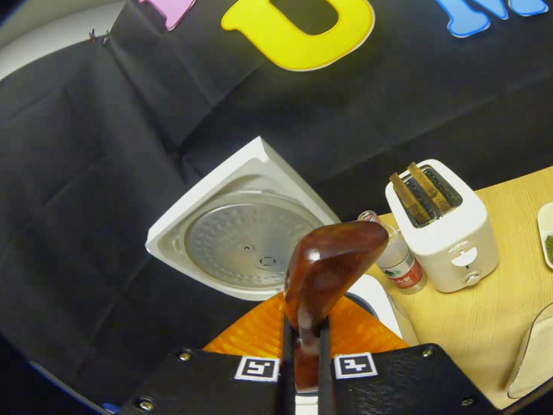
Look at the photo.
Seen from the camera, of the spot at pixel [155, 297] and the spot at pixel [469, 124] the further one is the spot at pixel [155, 297].
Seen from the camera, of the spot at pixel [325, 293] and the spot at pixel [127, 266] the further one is the spot at pixel [127, 266].
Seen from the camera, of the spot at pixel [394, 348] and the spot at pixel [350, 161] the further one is the spot at pixel [350, 161].
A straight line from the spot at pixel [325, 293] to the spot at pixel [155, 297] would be 111.4 cm long.
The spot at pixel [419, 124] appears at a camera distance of 43.6 cm.
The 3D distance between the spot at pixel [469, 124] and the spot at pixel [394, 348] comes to 54.7 cm.
